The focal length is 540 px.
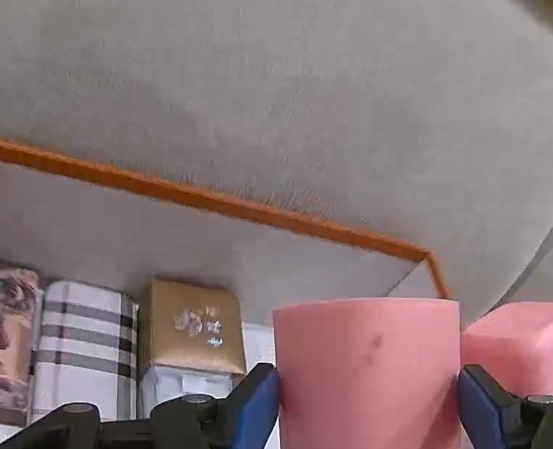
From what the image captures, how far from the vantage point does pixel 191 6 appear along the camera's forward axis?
0.773 ft

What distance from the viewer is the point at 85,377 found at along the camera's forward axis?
269 millimetres

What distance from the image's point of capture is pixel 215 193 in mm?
293

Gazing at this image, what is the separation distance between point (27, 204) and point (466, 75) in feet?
0.81

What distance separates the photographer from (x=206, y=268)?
12.18 inches

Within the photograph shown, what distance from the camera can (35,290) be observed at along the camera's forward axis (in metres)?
0.28

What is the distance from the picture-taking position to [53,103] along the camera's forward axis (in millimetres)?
243

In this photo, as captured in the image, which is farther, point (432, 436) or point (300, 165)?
point (300, 165)

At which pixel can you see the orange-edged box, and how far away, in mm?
(183, 191), 258 mm

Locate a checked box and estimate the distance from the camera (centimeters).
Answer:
(85, 351), 27.9 centimeters

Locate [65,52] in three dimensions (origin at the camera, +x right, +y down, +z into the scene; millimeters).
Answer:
(-101, -79, 231)

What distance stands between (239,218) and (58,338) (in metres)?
0.12

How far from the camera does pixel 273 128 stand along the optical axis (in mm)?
280

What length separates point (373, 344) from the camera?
12.0 centimetres

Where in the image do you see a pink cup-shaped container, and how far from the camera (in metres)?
(369, 402), 0.119 metres

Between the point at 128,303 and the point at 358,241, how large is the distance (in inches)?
5.51

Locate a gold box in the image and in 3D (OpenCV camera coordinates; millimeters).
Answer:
(192, 326), at (-48, 56, 298)

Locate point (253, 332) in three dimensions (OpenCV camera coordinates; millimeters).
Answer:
(-16, 72, 360)

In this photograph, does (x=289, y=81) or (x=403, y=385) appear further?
(x=289, y=81)

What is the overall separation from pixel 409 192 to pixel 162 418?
257 mm

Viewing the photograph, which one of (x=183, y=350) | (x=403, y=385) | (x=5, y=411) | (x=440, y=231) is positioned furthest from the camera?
(x=440, y=231)
